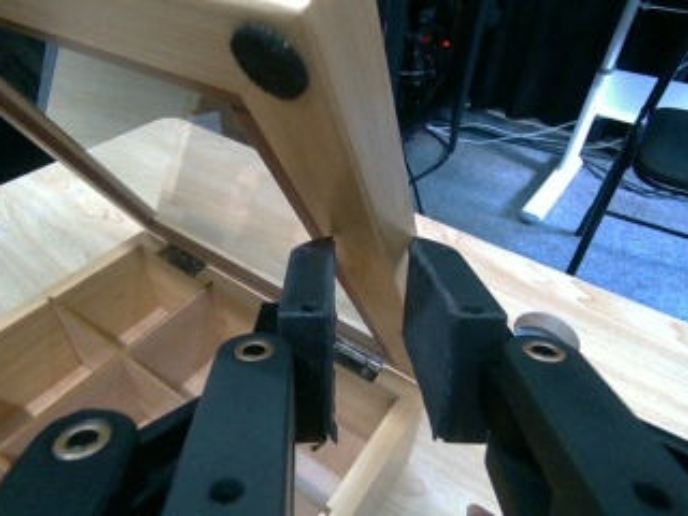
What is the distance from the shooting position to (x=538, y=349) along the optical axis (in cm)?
7.4

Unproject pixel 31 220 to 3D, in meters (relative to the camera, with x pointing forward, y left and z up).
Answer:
(0.451, 0.312, 0.038)

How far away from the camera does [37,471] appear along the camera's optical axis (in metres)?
0.049

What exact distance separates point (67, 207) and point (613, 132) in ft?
6.301

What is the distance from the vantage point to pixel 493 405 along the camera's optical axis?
2.99 inches

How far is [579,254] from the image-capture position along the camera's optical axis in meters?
1.119

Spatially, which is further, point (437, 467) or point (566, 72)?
point (566, 72)

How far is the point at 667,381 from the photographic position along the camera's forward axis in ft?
1.138

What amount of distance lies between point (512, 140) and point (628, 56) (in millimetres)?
466

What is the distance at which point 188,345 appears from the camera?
29.9cm

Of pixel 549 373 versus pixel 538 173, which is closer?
pixel 549 373

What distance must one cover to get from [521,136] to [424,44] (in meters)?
0.526

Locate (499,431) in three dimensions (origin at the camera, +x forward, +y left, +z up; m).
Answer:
(0.075, -0.025, -0.027)

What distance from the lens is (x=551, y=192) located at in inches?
62.37

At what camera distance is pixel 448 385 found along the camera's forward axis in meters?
0.080

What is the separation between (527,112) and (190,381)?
202.4 centimetres

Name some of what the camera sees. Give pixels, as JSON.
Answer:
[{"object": "round black bumper", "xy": [267, 61]}, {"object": "glass pane", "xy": [136, 170]}]

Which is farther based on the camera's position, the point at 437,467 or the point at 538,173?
the point at 538,173
